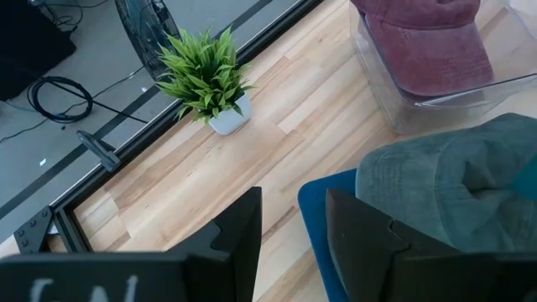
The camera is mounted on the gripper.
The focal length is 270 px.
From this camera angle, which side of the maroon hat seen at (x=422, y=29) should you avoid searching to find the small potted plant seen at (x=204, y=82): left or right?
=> right
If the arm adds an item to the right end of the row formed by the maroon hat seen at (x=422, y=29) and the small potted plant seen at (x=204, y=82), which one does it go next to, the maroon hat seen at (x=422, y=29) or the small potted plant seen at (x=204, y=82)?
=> the maroon hat
